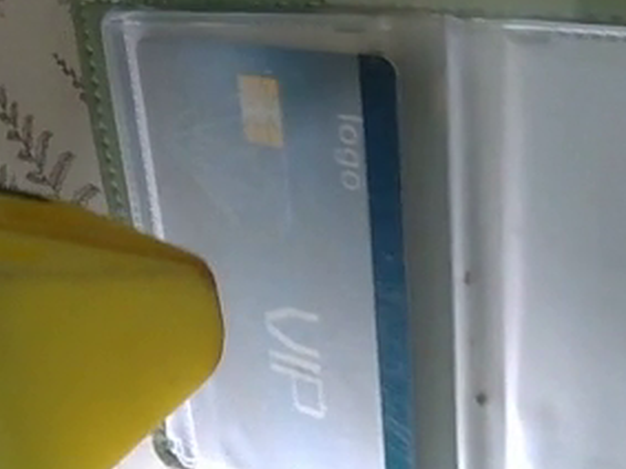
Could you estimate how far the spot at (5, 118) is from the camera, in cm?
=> About 21.0 cm.
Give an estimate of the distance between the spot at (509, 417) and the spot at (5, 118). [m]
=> About 0.141 m.
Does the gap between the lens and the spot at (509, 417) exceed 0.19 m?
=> Nope.
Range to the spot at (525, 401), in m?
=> About 0.124 m.
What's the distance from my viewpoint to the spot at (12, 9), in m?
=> About 0.194 m.
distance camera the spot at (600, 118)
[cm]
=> About 10.3 cm.
